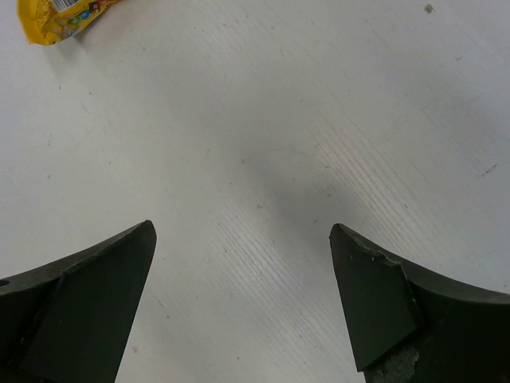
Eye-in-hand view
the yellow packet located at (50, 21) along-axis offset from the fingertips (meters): 0.202
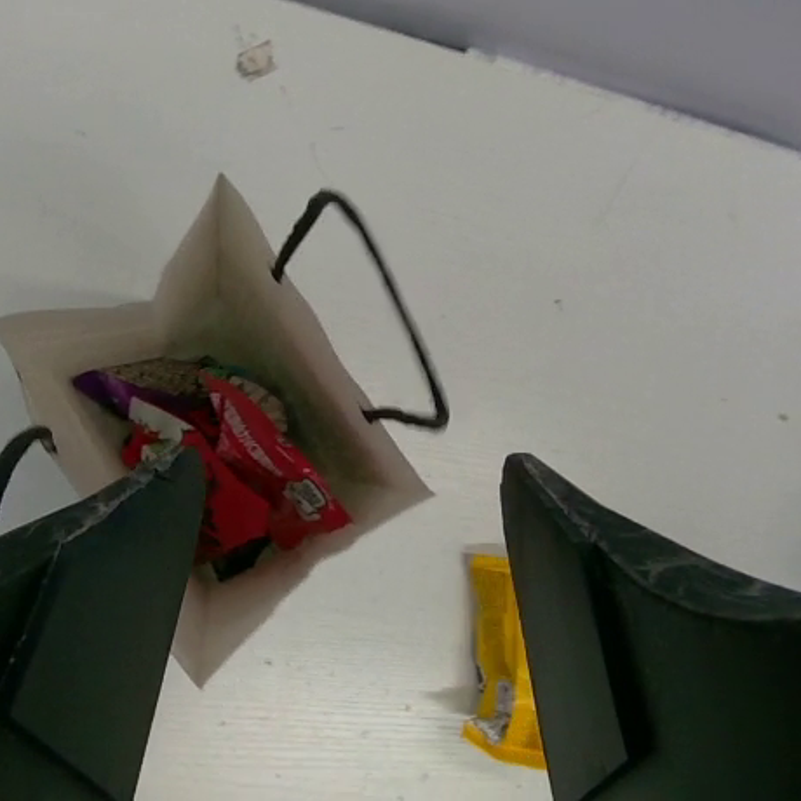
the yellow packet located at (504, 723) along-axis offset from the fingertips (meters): 0.023
